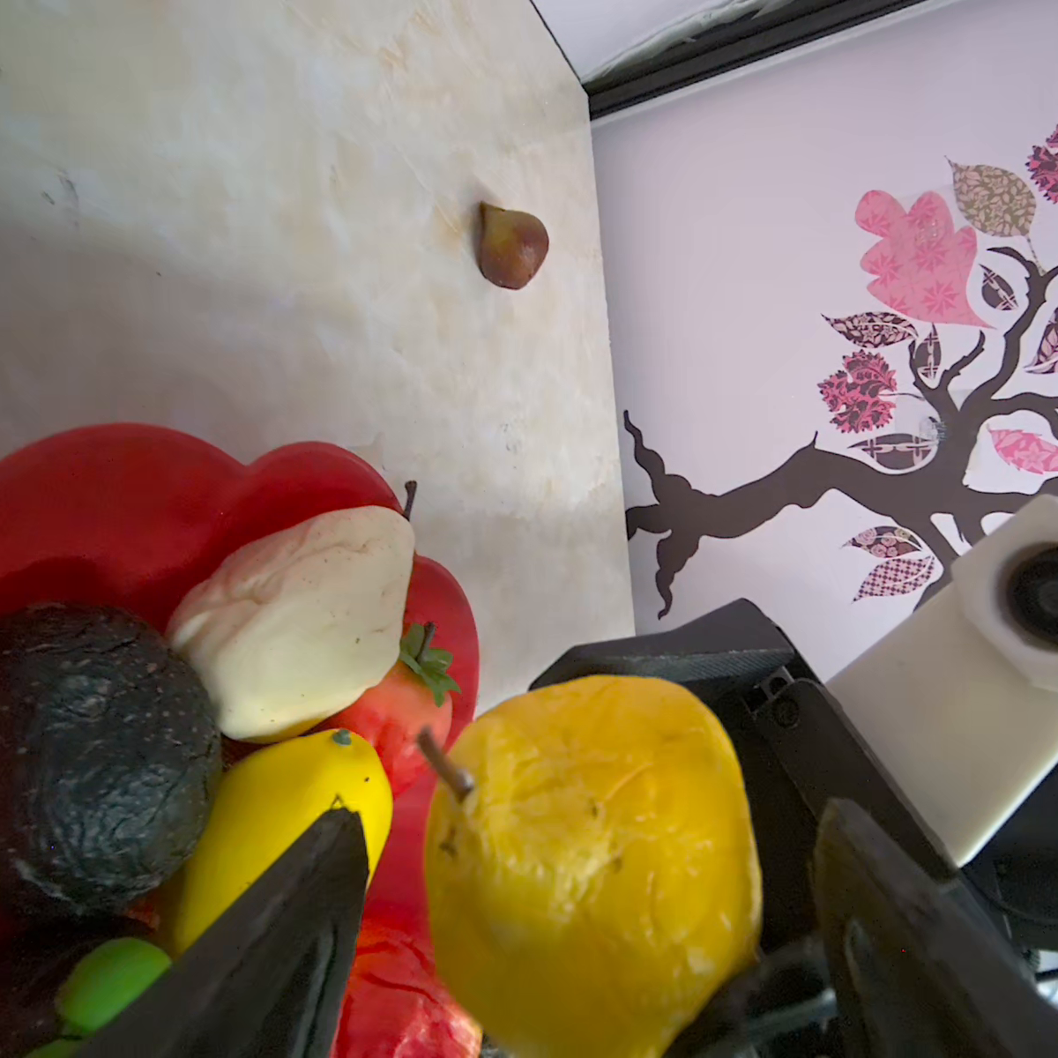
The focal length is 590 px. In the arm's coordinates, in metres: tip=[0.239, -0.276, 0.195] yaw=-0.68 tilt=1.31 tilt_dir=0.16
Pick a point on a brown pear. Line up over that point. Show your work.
Brown pear: pixel (514, 244)
Spot straight below the gripper: (85, 806)
Error right in the image ≈ 0.194 m
Error up in the image ≈ 0.318 m
Image right, in the arm's axes = (cos(yaw), sin(yaw)) = (cos(-0.68), sin(-0.68)) = (0.778, -0.629)
Image up, in the arm's axes = (-sin(yaw), cos(yaw)) = (0.629, 0.778)
Move = error right × image right + error up × image up = 0.194 × (0.778, -0.629) + 0.318 × (0.629, 0.778) = (0.351, 0.125) m
Goal = tip + move = (0.239, -0.276) + (0.351, 0.125) = (0.590, -0.151) m
Length of the move = √(0.351² + 0.125²) = 0.373 m
Lined up before the move (within 0.02 m)? 0.373 ≥ 0.02, so no
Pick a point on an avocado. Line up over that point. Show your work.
Avocado: pixel (85, 765)
Spot straight below the gripper: (85, 806)
Error right in the image ≈ -0.001 m
Error up in the image ≈ 0.008 m
Image right, in the arm's axes = (cos(yaw), sin(yaw)) = (cos(-0.68), sin(-0.68)) = (0.778, -0.629)
Image up, in the arm's axes = (-sin(yaw), cos(yaw)) = (0.629, 0.778)
Move = error right × image right + error up × image up = -0.001 × (0.778, -0.629) + 0.008 × (0.629, 0.778) = (0.004, 0.007) m
Goal = tip + move = (0.239, -0.276) + (0.004, 0.007) = (0.243, -0.269) m
Length of the move = √(0.004² + 0.007²) = 0.008 m
Lined up before the move (within 0.02 m)? 0.008 < 0.02, so yes
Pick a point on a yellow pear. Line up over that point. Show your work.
Yellow pear: pixel (590, 865)
Spot straight below the gripper: (85, 806)
Error right in the image ≈ -0.014 m (as if seen from straight overhead; perspective puts the point's pixel right of the landing spot)
Error up in the image ≈ -0.001 m
Image right, in the arm's axes = (cos(yaw), sin(yaw)) = (cos(-0.68), sin(-0.68)) = (0.778, -0.629)
Image up, in the arm's axes = (-sin(yaw), cos(yaw)) = (0.629, 0.778)
Move = error right × image right + error up × image up = -0.014 × (0.778, -0.629) + (-0.001) × (0.629, 0.778) = (-0.012, 0.008) m
Goal = tip + move = (0.239, -0.276) + (-0.012, 0.008) = (0.227, -0.268) m
Length of the move = √((-0.012)² + 0.008²) = 0.014 m
Lined up before the move (within 0.02 m)? 0.014 < 0.02, so yes
